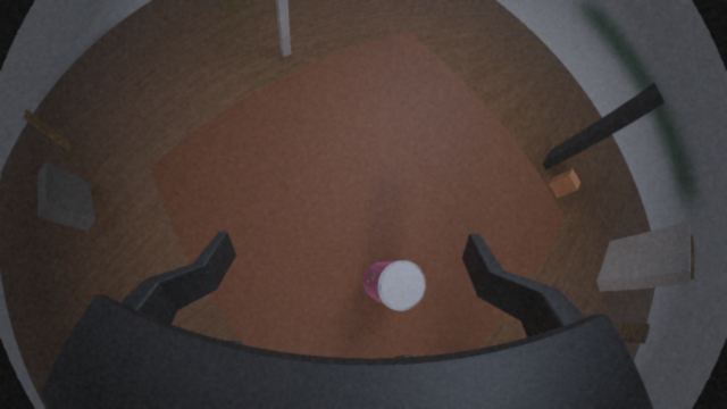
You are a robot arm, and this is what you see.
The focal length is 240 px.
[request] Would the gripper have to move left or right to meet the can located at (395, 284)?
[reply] Right for the can located at (395, 284).
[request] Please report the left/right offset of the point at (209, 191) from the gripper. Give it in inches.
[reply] I'd say 11.3 in to the left.
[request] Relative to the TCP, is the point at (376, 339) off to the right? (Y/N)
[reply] Y
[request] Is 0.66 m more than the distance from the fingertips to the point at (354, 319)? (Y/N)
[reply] Y
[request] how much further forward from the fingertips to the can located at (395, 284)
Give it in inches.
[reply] Roughly 4.8 in ahead of the tips.
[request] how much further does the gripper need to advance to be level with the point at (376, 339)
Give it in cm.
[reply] 12.9 cm or so.
